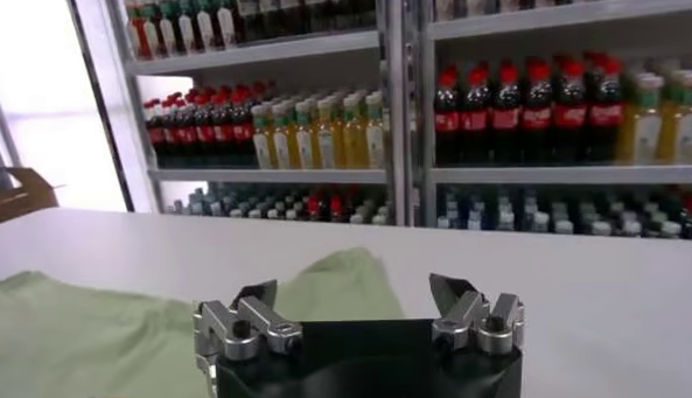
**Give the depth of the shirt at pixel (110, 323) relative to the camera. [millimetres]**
390 millimetres

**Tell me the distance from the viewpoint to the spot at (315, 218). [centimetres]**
117.9 centimetres

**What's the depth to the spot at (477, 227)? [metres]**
1.021 metres

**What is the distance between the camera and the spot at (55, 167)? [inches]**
98.7 inches

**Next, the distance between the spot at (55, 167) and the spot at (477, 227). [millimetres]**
2707 millimetres

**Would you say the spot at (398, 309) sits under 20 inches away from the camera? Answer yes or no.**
yes

